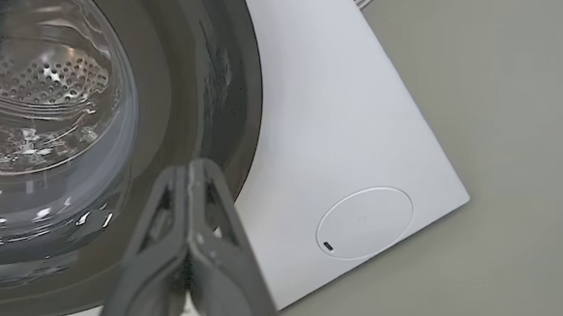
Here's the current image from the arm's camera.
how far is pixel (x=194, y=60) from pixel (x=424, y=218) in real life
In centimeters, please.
Best guess: 33.3 centimeters.
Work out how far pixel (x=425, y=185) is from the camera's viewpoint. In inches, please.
Depth: 20.4 inches.
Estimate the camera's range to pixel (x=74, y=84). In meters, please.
Close to 0.393 meters.
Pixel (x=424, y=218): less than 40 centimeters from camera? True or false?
False
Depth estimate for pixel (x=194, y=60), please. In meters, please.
It's roughly 0.338 meters from the lens.
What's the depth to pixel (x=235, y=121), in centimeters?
Looks like 36.8 centimeters.
